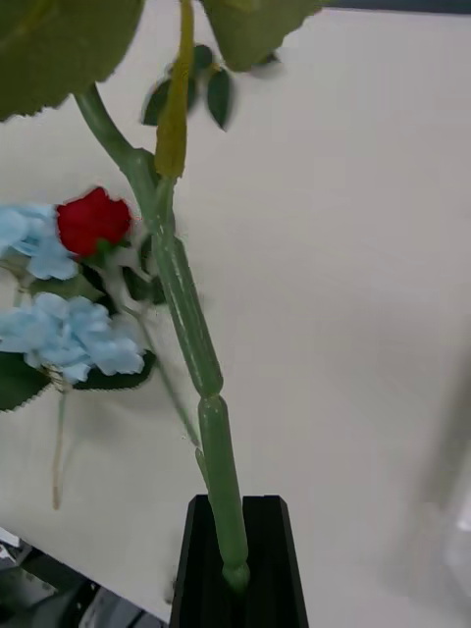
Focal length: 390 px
does the camera sit more than 30 centimeters from the surface at column 217, row 352
Options: No | Yes
Yes
Distance of the surface at column 360, row 495 from camera < 19 centimeters?
Options: No | Yes
No
How far is the surface at column 436, row 326 to the surface at column 294, row 196?
Options: 35.4 centimeters | 18.5 centimeters | 67.7 centimeters
18.5 centimeters
Need the farther of the surface at column 436, row 326 and the surface at column 272, row 396 from the camera.
Options: the surface at column 272, row 396 | the surface at column 436, row 326
the surface at column 272, row 396
For this image, determine the depth of the surface at column 294, row 196.
Options: 72.2 centimeters | 38.9 centimeters
38.9 centimeters
